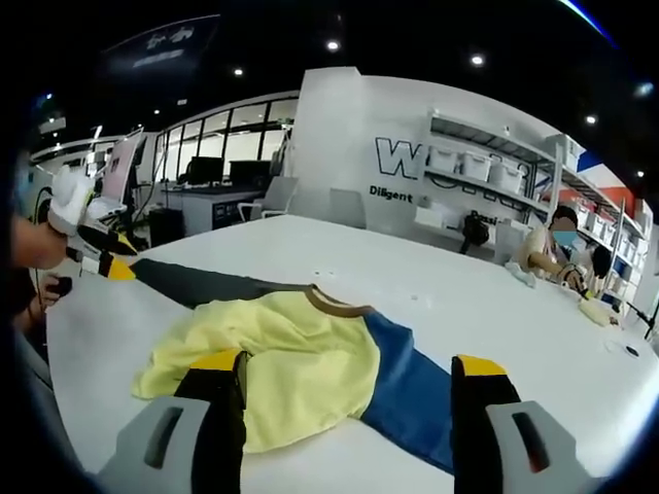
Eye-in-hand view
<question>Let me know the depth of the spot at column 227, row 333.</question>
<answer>Approximately 0.2 m.</answer>
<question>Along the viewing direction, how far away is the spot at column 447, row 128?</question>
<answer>I'd say 1.8 m.</answer>
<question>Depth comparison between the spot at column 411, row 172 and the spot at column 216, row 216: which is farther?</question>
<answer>The spot at column 411, row 172 is the more distant one.</answer>
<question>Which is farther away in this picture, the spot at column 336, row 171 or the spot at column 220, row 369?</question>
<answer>The spot at column 336, row 171 is further away.</answer>
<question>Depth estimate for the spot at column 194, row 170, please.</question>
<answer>Roughly 2.2 m from the viewpoint.</answer>
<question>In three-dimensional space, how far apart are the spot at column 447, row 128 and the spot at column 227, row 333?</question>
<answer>Around 2.5 m.</answer>
